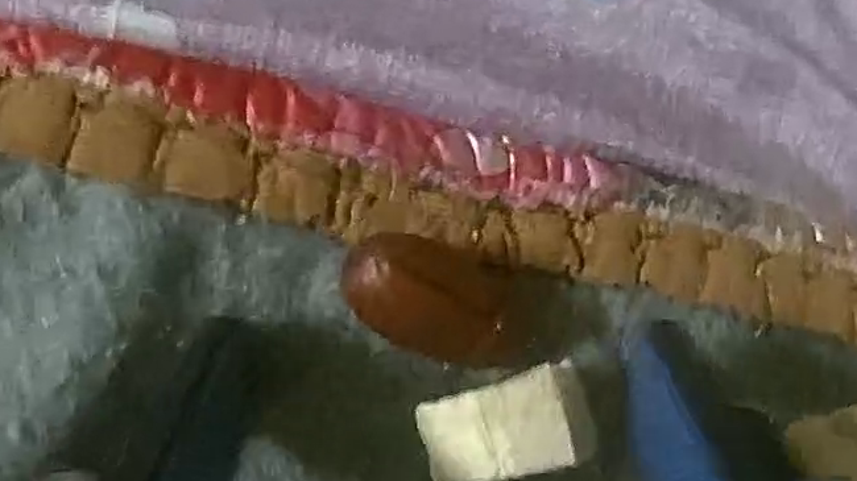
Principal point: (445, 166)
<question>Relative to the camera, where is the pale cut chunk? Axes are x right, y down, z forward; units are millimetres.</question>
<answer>[8, 38, 106]</answer>
